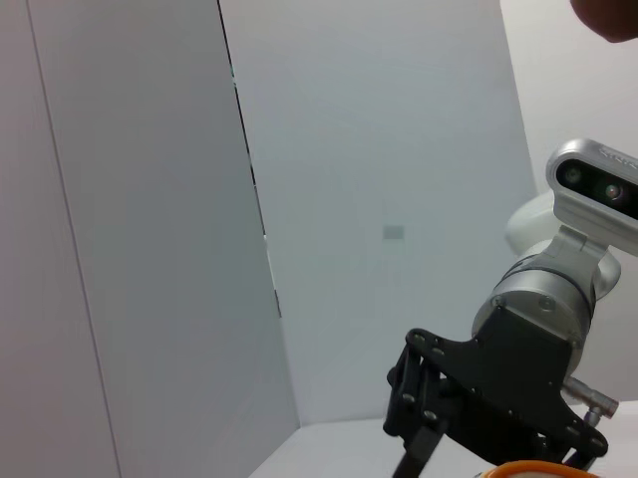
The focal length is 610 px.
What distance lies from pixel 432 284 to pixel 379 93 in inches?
11.20

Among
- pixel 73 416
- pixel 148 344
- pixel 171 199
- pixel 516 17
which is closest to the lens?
pixel 73 416

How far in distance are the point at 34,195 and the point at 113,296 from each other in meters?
0.123

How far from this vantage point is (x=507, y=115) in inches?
32.51

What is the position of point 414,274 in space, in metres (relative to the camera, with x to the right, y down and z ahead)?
(0.146, 0.047, 0.871)

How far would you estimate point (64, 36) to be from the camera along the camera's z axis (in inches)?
23.92

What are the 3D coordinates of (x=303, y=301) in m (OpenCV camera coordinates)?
(-0.013, 0.090, 0.919)

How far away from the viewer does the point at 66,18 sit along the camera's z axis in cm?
61.6

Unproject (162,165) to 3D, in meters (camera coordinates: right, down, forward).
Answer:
(-0.176, -0.090, 0.720)

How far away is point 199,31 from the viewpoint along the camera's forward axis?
0.873m

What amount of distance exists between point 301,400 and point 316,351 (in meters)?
0.081

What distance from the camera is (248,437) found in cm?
77.9

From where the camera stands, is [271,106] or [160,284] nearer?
[160,284]

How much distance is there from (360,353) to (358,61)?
1.401 ft

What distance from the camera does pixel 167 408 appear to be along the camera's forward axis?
642 millimetres

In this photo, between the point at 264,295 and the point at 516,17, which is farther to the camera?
the point at 516,17

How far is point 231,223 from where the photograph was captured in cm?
84.5

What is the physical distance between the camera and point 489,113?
32.73 inches

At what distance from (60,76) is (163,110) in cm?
16.7

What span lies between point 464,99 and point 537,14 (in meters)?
0.522

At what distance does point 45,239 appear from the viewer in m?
0.532

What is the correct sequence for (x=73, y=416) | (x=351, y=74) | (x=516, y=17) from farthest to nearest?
1. (x=516, y=17)
2. (x=351, y=74)
3. (x=73, y=416)

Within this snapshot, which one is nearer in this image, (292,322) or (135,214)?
(135,214)
